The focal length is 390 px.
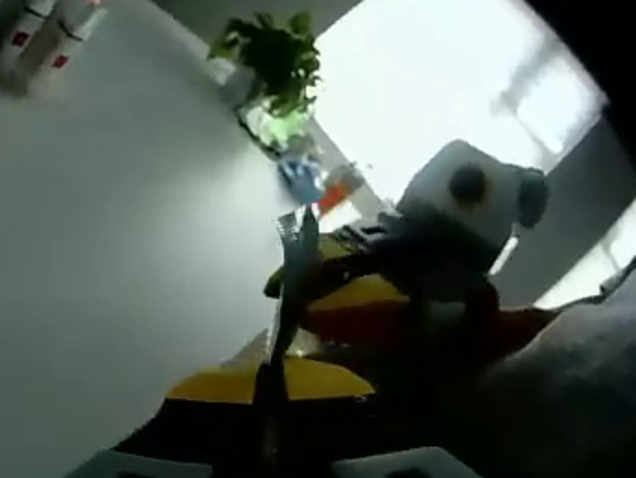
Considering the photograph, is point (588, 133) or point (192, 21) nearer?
point (588, 133)

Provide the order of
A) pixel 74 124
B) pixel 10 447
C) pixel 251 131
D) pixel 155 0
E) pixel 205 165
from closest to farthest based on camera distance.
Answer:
pixel 10 447 → pixel 74 124 → pixel 205 165 → pixel 251 131 → pixel 155 0

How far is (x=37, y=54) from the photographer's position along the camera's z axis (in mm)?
261

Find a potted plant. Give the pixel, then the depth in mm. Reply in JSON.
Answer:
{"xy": [273, 63], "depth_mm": 1111}

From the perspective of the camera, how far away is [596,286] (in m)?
2.329

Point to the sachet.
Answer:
[299, 240]

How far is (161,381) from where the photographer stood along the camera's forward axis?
0.255 m

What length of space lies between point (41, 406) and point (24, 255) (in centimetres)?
10.5

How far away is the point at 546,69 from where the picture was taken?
2.241 metres

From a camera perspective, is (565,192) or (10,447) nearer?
(10,447)

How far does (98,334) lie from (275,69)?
1066mm

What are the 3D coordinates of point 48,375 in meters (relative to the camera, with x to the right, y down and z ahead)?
(-0.148, 0.085, 0.175)

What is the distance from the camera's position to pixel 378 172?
2552 mm

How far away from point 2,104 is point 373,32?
262.5 cm

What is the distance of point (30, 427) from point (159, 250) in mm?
231

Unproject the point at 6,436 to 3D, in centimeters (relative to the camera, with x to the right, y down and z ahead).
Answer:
(-14.6, 10.7, 12.9)

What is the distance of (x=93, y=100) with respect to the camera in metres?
0.405

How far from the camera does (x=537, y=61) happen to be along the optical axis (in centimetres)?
225.0

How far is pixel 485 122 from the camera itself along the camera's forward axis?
2388mm
